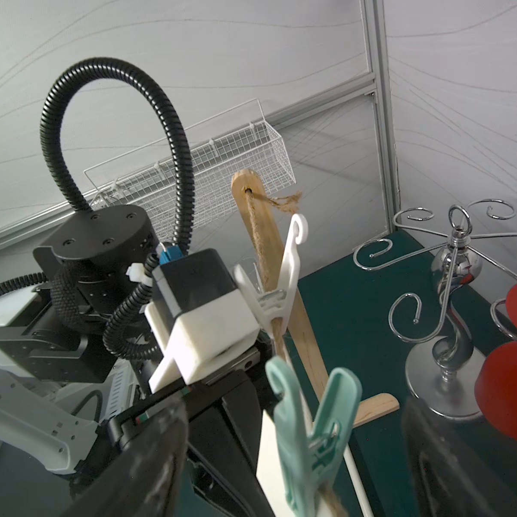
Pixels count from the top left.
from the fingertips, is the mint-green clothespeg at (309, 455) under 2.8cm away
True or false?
true

